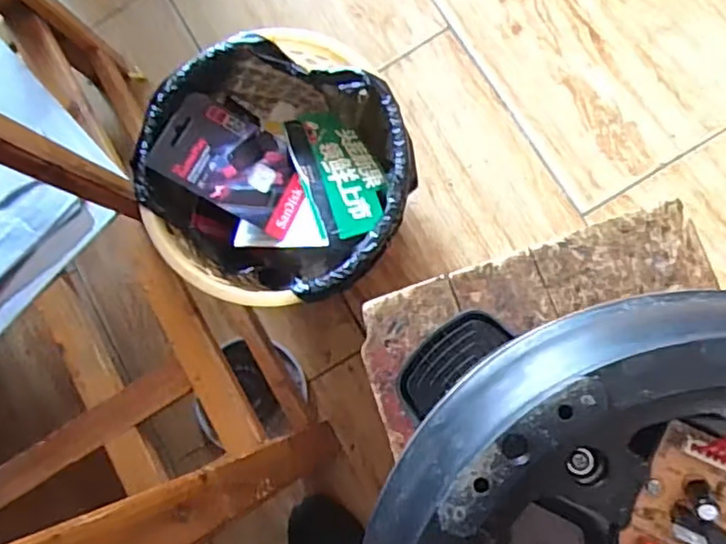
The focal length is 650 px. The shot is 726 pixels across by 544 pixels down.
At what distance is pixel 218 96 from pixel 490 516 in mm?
560

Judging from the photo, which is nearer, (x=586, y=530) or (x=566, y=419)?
(x=566, y=419)

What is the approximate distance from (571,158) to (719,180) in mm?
173

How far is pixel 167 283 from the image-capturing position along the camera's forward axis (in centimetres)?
66.0

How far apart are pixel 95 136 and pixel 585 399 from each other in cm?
63.3

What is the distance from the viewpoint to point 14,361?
0.893 metres

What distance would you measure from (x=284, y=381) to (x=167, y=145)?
0.290 metres

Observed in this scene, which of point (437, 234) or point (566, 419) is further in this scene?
point (437, 234)

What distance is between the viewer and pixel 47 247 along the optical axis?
70.1 cm

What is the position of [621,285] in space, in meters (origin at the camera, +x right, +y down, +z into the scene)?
(0.164, 0.009, 0.412)

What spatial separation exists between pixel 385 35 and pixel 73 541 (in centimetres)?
74.6

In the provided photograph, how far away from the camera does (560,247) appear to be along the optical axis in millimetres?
421

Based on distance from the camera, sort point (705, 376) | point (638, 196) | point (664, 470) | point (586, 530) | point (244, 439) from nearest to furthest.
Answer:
point (705, 376)
point (664, 470)
point (586, 530)
point (244, 439)
point (638, 196)

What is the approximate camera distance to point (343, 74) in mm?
625

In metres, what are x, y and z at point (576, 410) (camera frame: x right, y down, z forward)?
(0.068, 0.044, 0.208)

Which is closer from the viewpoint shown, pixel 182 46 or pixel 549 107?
pixel 549 107

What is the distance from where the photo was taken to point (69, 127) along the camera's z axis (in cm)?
69.5

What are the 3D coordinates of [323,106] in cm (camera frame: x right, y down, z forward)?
(-4.4, -18.5, 72.5)

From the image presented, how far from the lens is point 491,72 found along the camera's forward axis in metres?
0.840

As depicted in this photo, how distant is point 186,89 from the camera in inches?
25.53

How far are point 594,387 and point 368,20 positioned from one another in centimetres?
77.4

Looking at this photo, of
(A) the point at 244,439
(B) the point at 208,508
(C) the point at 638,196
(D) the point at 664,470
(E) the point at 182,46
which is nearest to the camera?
(D) the point at 664,470

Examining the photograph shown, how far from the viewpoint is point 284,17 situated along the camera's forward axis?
898 millimetres
